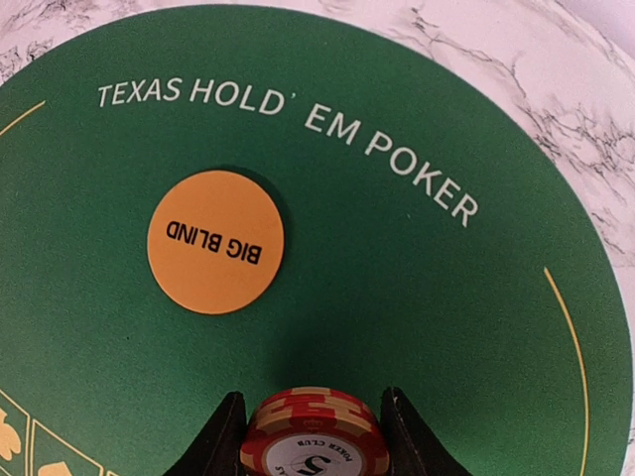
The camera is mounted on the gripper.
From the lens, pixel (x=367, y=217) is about 115 mm away.
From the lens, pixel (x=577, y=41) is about 128 mm away.
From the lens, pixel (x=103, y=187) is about 119 mm away.
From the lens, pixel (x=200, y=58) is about 125 mm away.
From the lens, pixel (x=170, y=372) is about 110 mm away.
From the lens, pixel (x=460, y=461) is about 104 mm away.
